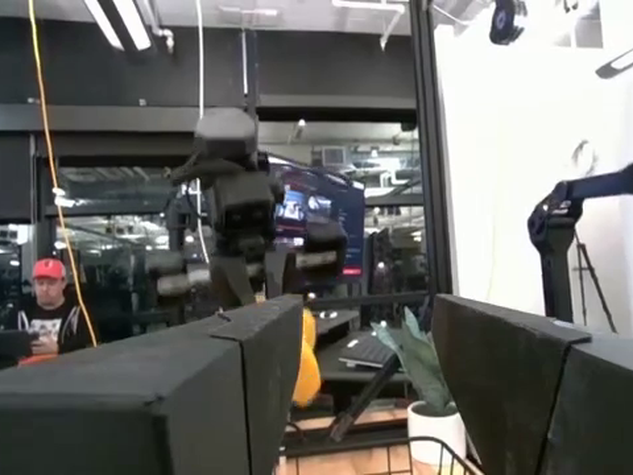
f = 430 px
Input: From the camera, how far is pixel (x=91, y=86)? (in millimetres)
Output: 2964 millimetres.
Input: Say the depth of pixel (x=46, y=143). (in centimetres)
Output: 291.3 centimetres.
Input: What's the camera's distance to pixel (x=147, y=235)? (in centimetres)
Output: 322.4 centimetres.
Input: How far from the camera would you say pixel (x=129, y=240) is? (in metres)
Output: 3.201 metres.
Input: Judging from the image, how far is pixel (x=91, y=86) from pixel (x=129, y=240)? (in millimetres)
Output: 1095 millimetres.
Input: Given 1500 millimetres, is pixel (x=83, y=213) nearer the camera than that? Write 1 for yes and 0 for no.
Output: 0
